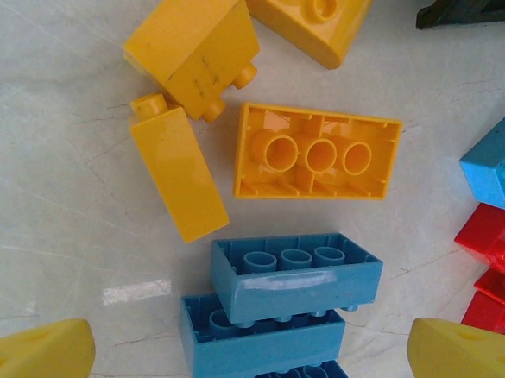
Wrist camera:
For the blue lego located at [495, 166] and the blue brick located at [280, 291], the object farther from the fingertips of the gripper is the blue lego.
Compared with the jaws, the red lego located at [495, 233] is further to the right in the image.
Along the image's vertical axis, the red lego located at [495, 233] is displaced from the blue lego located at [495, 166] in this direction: down.
